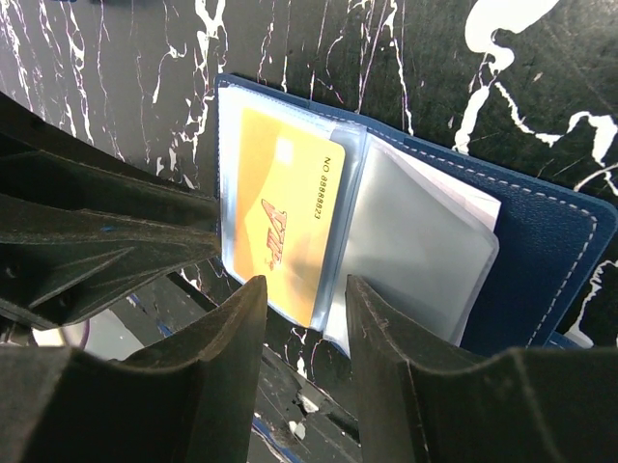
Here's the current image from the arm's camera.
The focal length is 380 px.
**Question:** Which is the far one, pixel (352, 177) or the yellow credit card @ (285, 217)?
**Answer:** yellow credit card @ (285, 217)

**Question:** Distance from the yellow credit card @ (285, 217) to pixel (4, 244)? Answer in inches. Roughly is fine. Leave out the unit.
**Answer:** 4

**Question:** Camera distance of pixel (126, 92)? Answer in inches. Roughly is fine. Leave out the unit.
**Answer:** 9

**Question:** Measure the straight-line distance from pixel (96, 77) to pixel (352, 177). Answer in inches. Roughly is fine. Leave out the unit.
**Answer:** 9

